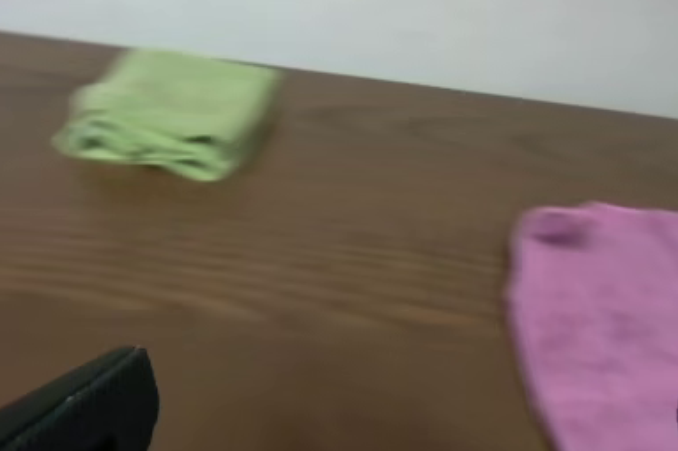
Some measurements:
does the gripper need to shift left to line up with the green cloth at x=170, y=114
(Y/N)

Y

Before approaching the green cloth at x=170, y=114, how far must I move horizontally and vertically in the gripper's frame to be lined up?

182 millimeters left, 75 millimeters down

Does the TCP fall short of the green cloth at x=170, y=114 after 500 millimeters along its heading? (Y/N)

N

